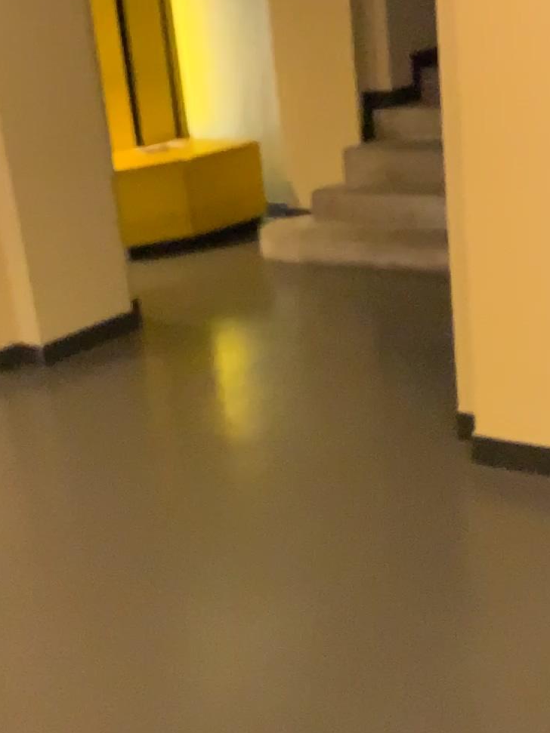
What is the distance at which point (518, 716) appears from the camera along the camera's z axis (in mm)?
2328

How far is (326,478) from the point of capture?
139 inches

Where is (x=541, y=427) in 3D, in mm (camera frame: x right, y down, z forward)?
(733, 170, 3355)

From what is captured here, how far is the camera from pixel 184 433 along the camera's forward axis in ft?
13.1

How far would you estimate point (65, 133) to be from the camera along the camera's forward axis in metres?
4.76

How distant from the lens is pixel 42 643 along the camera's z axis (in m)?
2.79

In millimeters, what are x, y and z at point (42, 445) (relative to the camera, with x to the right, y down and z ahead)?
(-761, 258, 3998)

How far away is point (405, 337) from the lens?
15.6 ft

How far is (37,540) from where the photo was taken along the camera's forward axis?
3.31 metres

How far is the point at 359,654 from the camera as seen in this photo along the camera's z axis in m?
2.61

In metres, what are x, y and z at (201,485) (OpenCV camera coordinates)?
(-0.22, 0.35, 3.58)

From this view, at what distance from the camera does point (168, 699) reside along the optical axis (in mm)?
2519
